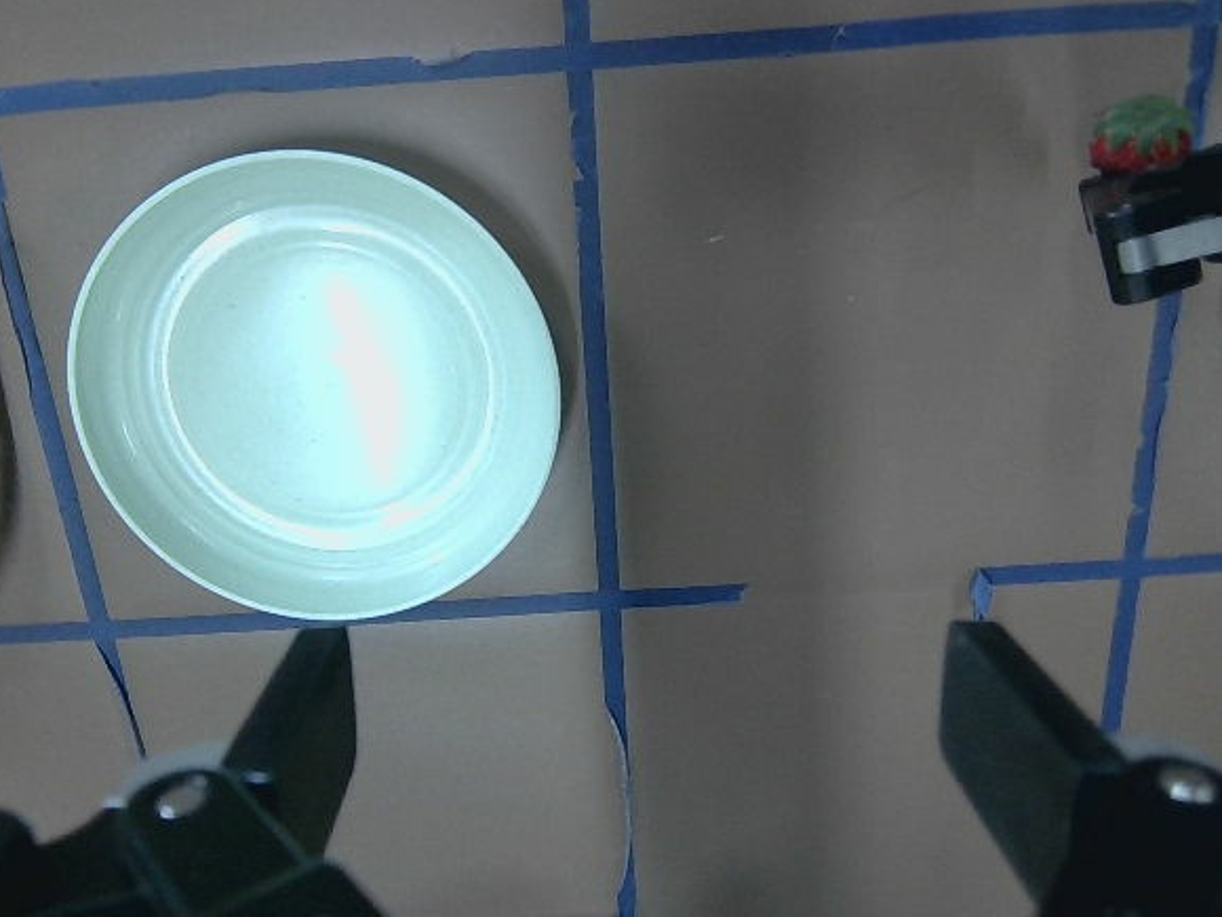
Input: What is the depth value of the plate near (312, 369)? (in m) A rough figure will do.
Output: approximately 0.41 m
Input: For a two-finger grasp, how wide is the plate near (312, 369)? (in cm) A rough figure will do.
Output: approximately 20 cm
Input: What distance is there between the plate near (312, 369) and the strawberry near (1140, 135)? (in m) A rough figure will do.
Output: approximately 0.32 m
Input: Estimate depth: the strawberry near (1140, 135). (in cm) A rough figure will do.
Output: approximately 32 cm
